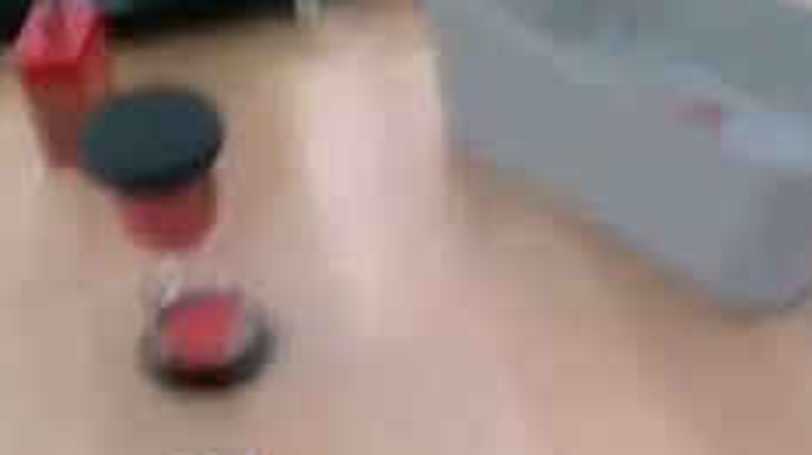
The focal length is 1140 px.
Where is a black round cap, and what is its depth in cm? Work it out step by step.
Pixel: (152, 127)
Opposite edges: (82, 141), (222, 141)
Size in the image = 222 − 82 = 140 px
Real size ≈ 4.3 cm
Distance = focal length × real size / size in the image = 1140 × 4.3 / 140 = 35.0 cm
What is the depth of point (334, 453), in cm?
39.1
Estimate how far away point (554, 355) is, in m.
0.422
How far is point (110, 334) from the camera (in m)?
0.427
